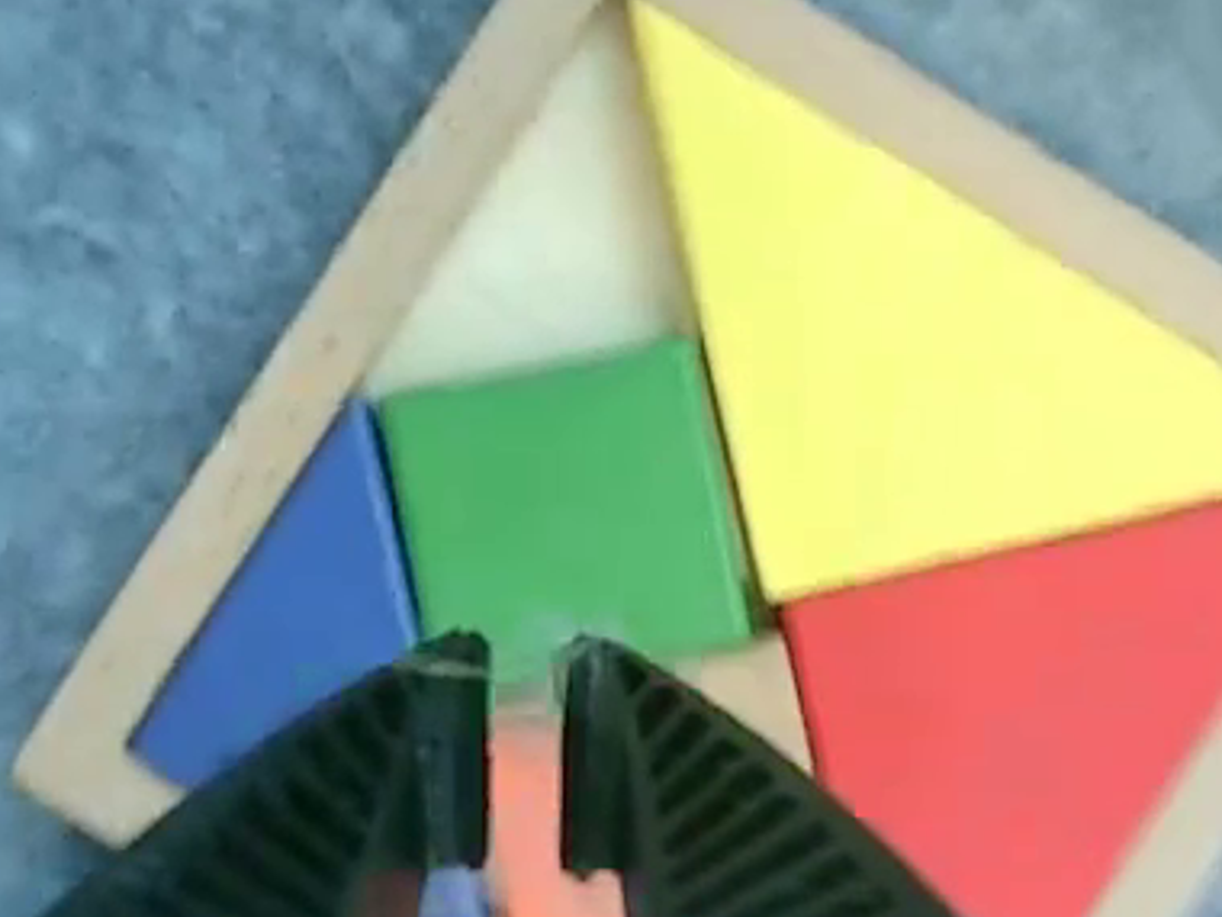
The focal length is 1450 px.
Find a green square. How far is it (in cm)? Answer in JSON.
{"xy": [564, 493], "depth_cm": 16.0}
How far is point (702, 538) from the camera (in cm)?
16.0
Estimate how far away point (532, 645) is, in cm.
16.0
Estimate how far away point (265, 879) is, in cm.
9.5
